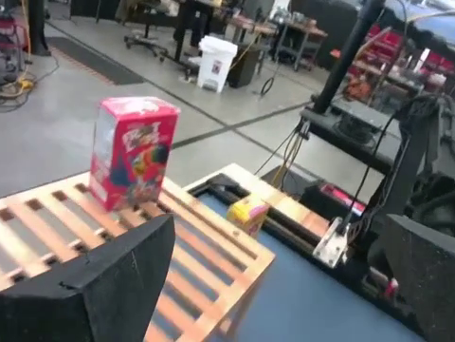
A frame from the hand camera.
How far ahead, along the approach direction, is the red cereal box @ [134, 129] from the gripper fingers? Approximately 20.8 cm.
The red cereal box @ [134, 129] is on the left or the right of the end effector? Left.
